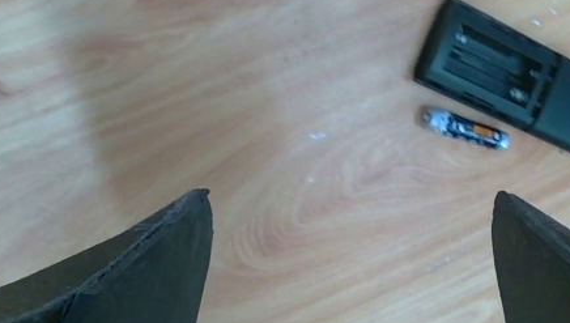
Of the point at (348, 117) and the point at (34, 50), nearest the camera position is the point at (34, 50).
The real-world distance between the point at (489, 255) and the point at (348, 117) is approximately 4.0 inches.
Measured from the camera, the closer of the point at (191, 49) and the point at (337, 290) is the point at (191, 49).
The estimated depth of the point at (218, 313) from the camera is 9.6 inches.
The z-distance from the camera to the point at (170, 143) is 8.8 inches.
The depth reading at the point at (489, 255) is 10.6 inches.
